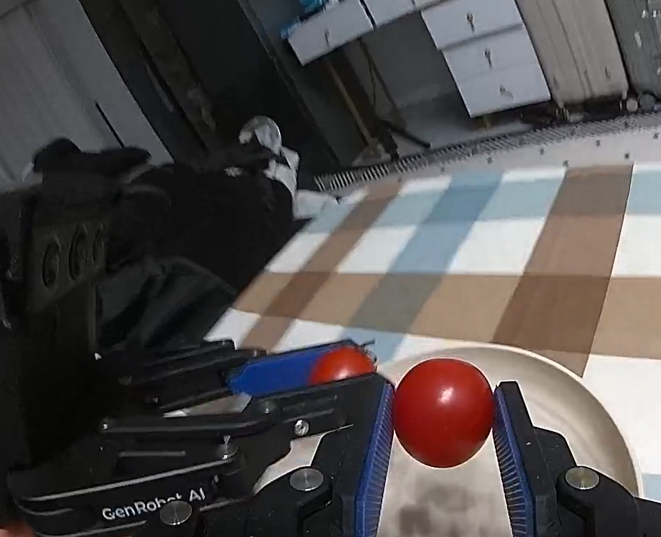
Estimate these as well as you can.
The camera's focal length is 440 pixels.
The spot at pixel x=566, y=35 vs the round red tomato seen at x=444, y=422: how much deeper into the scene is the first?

approx. 1.17 m

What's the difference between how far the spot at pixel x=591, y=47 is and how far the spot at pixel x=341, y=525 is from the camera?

approx. 1.19 m

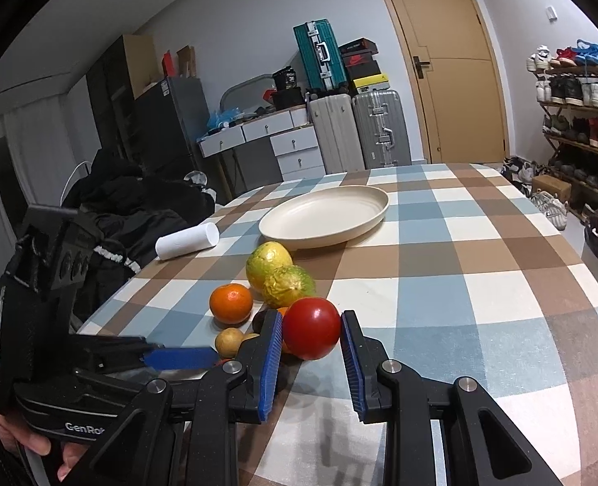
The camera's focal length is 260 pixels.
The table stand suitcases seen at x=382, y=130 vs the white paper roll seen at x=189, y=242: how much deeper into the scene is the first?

approx. 1.28 m

